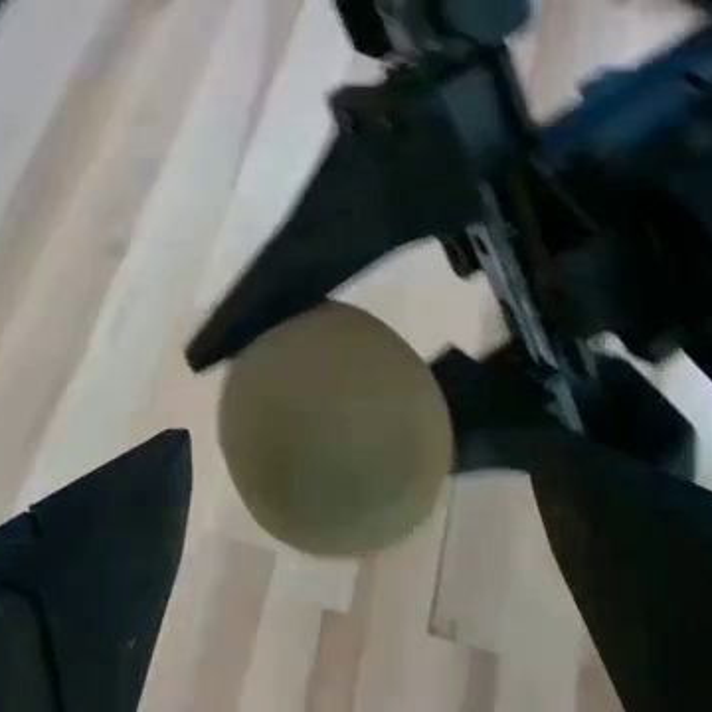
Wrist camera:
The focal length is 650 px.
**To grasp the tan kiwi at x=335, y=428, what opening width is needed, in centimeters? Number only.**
4.6

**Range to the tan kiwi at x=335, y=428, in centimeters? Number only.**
12.7

